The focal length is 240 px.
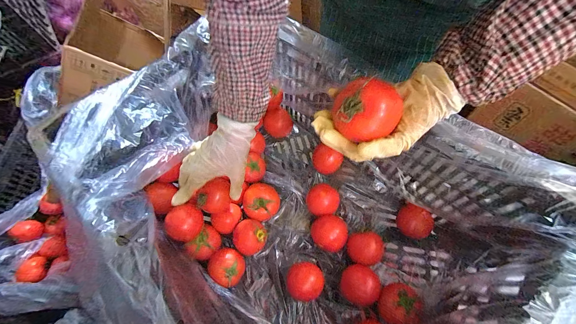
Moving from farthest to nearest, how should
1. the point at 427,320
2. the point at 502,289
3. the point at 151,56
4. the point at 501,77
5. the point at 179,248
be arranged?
the point at 151,56 > the point at 179,248 > the point at 427,320 > the point at 502,289 > the point at 501,77

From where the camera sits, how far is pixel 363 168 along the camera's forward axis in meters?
0.503

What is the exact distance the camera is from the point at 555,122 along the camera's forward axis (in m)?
0.784

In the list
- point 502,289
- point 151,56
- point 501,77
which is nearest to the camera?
point 501,77

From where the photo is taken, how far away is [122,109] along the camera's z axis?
1.232 feet

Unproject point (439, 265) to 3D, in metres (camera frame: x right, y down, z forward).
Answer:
(0.256, 0.175, 0.413)

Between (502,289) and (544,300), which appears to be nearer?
(544,300)

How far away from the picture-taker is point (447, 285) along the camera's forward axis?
0.373 m

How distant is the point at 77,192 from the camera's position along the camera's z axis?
0.311 m

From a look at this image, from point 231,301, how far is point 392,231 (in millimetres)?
315

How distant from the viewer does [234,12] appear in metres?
0.281

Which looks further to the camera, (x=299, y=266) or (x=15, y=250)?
(x=15, y=250)

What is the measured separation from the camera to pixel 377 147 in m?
0.255

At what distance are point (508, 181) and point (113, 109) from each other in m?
0.543

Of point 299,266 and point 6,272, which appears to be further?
point 6,272

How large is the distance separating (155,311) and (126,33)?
2.346ft

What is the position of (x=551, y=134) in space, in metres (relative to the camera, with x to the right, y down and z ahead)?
(0.841, -0.087, 0.777)

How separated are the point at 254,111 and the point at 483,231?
0.381 metres

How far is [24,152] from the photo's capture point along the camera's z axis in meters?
0.653

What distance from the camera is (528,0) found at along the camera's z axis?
0.214 m

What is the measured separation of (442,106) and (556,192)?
159 millimetres

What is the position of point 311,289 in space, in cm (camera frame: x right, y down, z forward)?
(3.9, 21.1, 40.5)

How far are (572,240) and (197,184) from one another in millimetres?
456
